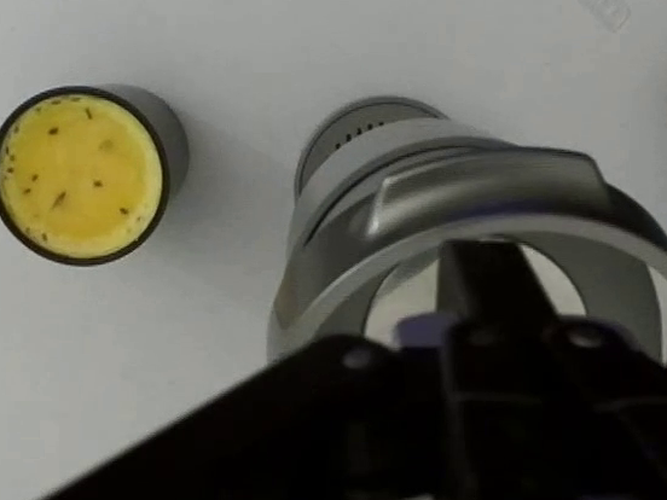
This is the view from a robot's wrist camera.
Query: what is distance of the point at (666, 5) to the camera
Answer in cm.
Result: Its depth is about 52.0 centimetres.
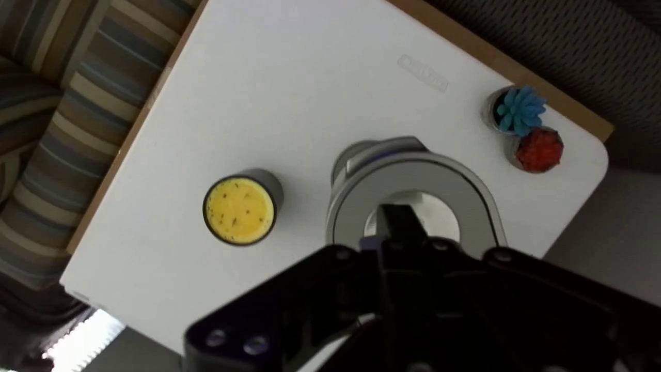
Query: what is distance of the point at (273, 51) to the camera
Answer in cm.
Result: Its depth is about 52.1 centimetres.
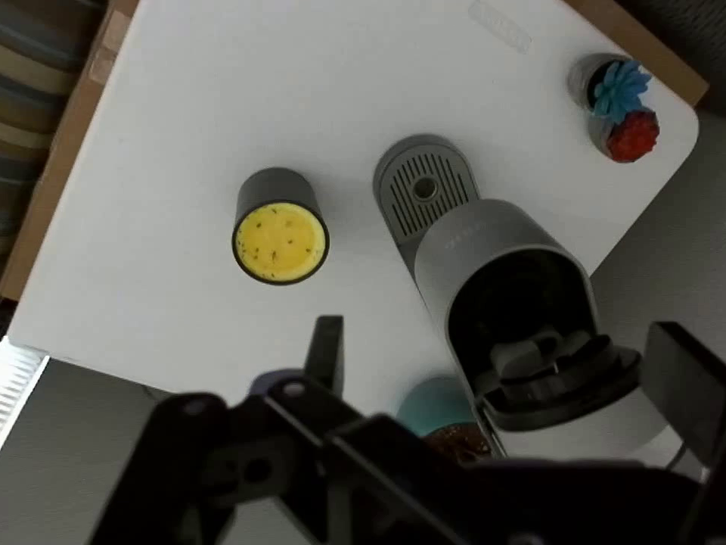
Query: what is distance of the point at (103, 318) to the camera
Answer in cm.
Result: Its depth is about 65.4 centimetres.
